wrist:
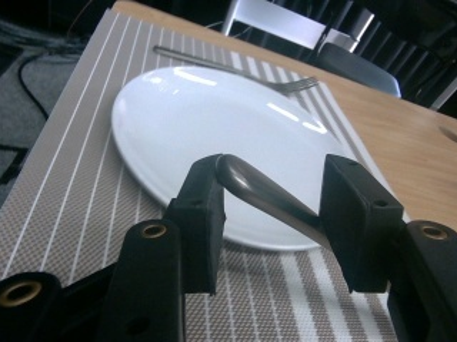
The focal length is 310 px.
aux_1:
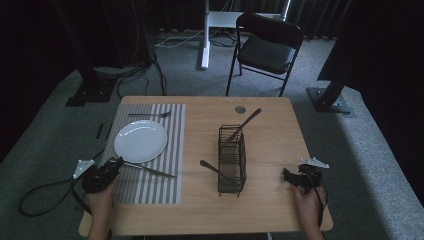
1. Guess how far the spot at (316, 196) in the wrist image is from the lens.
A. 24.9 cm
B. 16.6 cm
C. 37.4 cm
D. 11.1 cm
A. 24.9 cm
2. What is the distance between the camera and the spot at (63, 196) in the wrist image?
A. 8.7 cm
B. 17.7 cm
B. 17.7 cm
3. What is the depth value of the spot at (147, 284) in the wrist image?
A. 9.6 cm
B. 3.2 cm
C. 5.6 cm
C. 5.6 cm
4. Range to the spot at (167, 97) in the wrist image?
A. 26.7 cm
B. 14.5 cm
A. 26.7 cm
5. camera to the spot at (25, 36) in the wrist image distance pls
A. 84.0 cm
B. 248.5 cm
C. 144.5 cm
C. 144.5 cm
